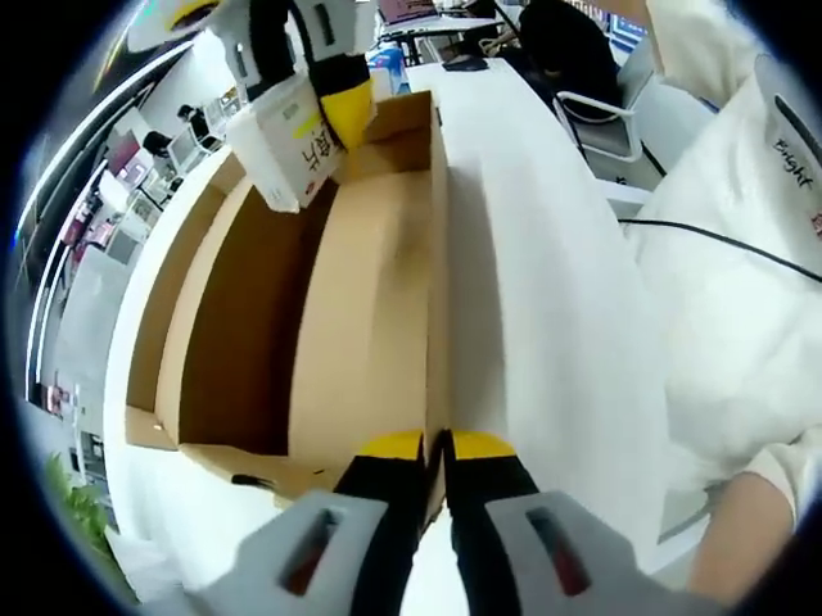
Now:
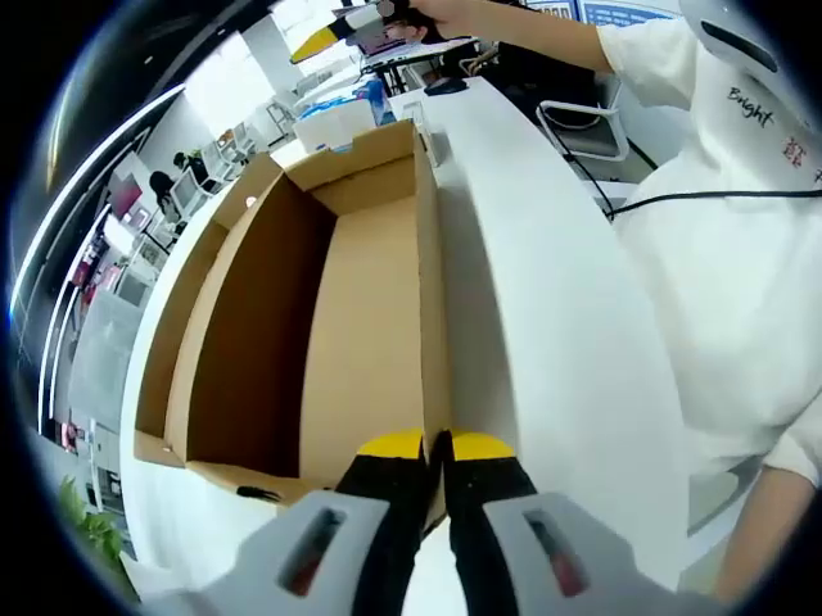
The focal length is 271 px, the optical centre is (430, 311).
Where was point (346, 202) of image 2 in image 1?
[350, 171]
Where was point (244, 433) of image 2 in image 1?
[231, 411]
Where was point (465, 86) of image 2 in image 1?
[486, 66]
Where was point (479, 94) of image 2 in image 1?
[500, 75]
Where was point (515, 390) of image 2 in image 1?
[509, 388]
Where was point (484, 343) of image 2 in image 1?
[483, 336]
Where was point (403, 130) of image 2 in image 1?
[421, 101]
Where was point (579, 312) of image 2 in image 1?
[580, 316]
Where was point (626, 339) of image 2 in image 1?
[622, 350]
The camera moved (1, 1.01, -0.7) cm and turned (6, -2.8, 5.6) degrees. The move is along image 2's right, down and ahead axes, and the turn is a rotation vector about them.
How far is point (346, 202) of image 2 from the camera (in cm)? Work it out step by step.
Match in image 1: (350, 171)
Lens distortion: too large to triangulate
Depth by eye: about 28.9 cm
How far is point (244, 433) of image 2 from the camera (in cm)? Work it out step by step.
Match in image 1: (231, 411)
Lens distortion: too large to triangulate
Depth by eye: about 14.6 cm
